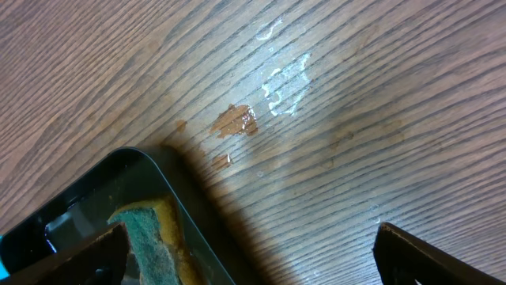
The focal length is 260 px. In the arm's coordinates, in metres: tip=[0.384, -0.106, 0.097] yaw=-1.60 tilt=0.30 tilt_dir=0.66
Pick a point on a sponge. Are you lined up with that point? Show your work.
Sponge: pixel (148, 217)
Going straight down, the gripper lands at: (277, 161)
Error right in the image ~ -0.093 m
Error up in the image ~ -0.041 m
Image right, in the arm's axes = (cos(yaw), sin(yaw)) = (cos(-1.60), sin(-1.60)) = (-0.029, -1.000)
Image up, in the arm's axes = (-sin(yaw), cos(yaw)) = (1.000, -0.029)
Move = error right * image right + error up * image up = -0.093 * (-0.029, -1.000) + (-0.041) * (1.000, -0.029) = (-0.038, 0.094) m
Target = tip + move = (0.384, -0.106) + (-0.038, 0.094) = (0.346, -0.012) m
Length of the move = sqrt((-0.038)**2 + 0.094**2) = 0.101 m
Lined up (within 0.02 m)? 0.101 >= 0.02, so no
